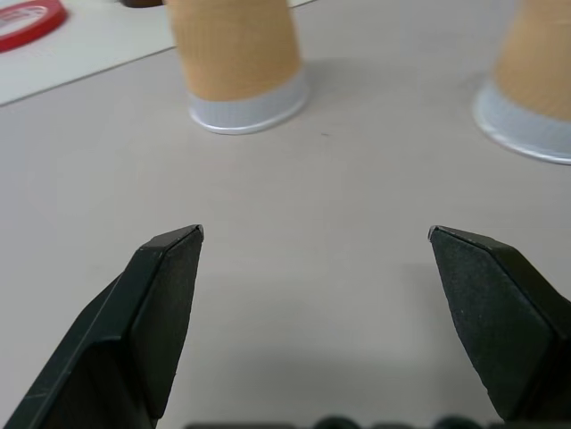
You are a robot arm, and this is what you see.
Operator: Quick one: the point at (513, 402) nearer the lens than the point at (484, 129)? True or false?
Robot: true
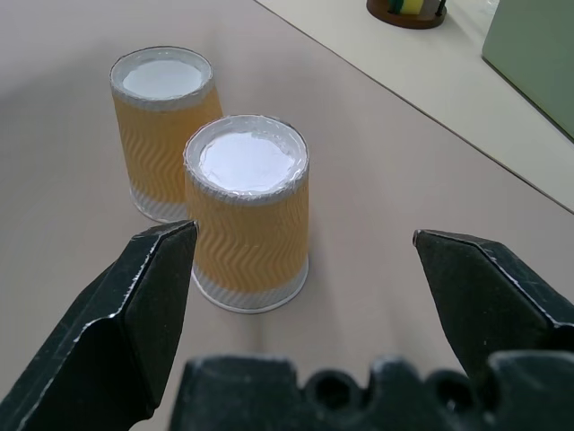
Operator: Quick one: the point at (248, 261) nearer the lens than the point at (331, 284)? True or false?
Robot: true
